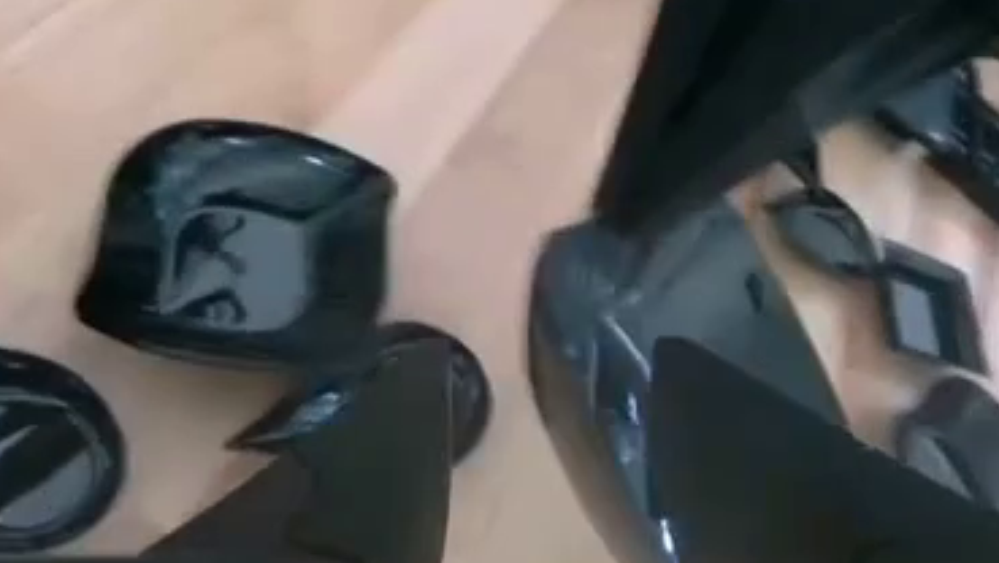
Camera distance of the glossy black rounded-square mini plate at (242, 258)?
264 millimetres
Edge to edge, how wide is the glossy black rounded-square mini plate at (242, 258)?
90 millimetres
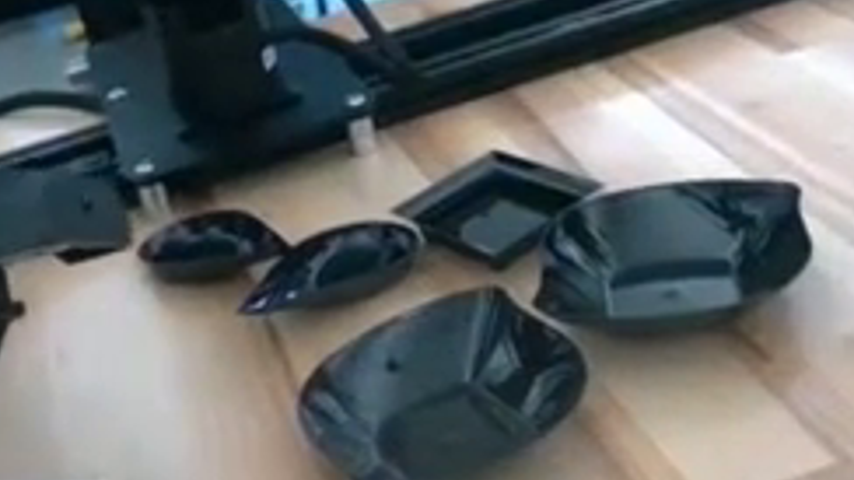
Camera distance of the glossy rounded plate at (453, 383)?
363 millimetres
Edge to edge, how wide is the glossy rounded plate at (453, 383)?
88 millimetres
